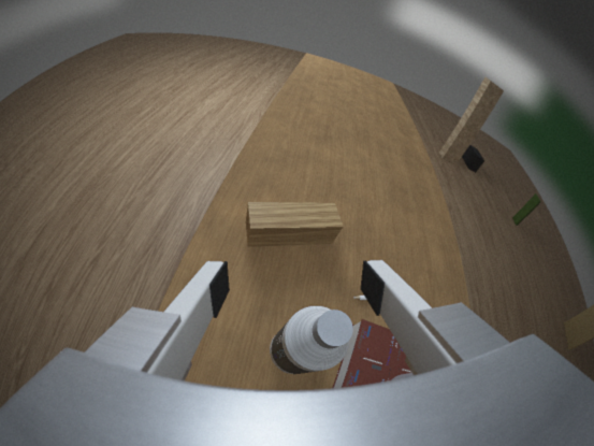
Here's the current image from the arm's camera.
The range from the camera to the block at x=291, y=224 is thirteen inches.
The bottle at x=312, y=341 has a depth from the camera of seven inches.
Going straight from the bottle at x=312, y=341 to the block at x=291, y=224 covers seven inches.
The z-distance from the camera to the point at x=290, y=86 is thirty inches.
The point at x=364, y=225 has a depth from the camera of seventeen inches.
